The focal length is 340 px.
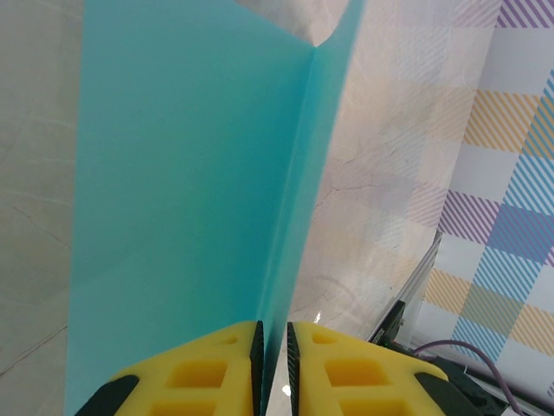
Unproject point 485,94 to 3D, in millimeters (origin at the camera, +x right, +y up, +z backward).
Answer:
(333, 180, -525)

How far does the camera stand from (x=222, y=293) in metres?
0.150

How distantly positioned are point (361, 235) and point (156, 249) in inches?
7.72

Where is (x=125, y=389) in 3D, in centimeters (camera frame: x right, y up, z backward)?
(-2.5, -3.1, -5.8)

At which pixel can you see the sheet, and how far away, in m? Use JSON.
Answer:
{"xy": [190, 173], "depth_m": 0.115}

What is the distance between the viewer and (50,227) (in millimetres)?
84

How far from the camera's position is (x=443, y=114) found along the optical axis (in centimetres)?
36.5

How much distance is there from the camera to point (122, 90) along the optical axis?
87mm

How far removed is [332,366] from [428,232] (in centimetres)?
51.4

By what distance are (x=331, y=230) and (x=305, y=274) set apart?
3.3 centimetres

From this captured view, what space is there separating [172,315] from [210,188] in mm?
51

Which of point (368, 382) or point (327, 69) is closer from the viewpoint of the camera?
point (368, 382)

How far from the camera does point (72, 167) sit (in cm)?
8.4

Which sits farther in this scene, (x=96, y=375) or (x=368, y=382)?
(x=96, y=375)

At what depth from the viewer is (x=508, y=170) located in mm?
543

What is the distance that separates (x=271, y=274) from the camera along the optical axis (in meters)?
0.172

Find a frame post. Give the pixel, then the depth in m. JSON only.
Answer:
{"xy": [415, 286], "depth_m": 0.580}

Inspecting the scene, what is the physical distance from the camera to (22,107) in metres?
0.072

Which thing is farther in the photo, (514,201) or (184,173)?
(514,201)
